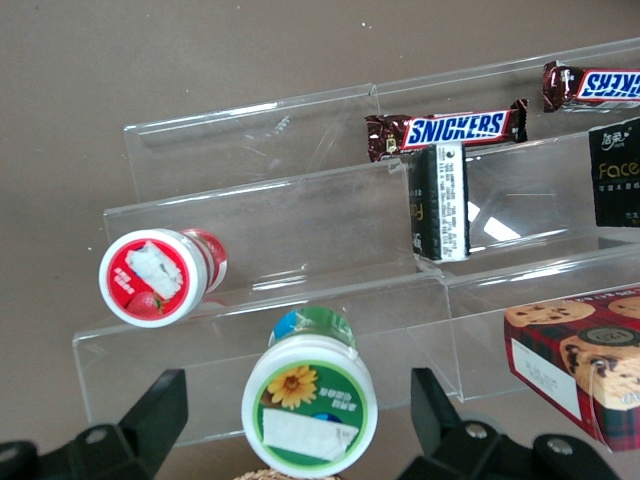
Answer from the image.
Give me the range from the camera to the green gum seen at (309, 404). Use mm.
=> I'd estimate 149mm.
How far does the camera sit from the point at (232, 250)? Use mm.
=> 323mm.
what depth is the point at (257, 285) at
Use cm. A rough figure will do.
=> 32cm or so.
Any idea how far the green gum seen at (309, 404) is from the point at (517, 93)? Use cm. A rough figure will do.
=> About 37cm.
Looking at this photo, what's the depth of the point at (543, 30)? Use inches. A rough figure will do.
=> I'd say 15in.
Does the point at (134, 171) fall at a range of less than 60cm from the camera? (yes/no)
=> Yes.
